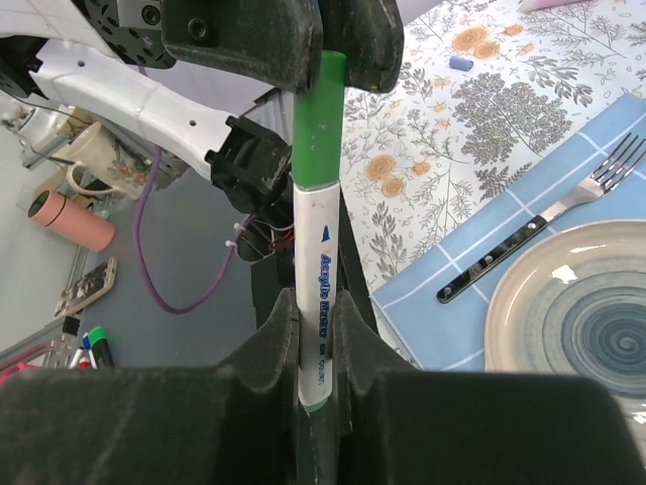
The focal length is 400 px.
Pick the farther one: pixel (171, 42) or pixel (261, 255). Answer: pixel (261, 255)
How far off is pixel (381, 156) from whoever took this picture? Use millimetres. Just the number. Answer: 502
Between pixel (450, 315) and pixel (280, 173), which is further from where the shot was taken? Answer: pixel (280, 173)
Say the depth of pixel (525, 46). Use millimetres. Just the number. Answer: 467
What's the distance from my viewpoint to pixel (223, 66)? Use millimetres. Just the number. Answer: 109
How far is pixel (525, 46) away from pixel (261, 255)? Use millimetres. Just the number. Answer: 413
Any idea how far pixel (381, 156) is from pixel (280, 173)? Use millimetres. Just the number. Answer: 144
